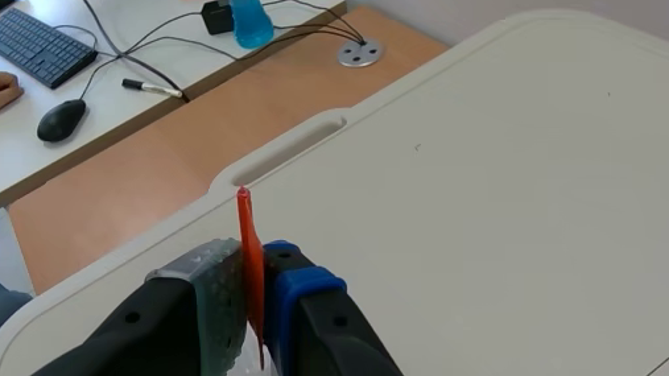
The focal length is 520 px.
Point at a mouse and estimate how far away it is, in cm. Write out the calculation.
Location: (61, 120)
Edge pixels: (37, 134), (86, 109)
Apparent size = sqrt((86 - 37)^2 + (134 - 109)^2) = 55 px
Actual size: about 9.1 cm
Distance = focal length * actual size / apparent size = 520 * 9.1 / 55 = 86.0 cm
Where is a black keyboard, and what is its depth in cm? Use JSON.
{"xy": [37, 48], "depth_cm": 104.5}
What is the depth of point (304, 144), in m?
0.414
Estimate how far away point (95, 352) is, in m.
0.079
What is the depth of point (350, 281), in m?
0.320
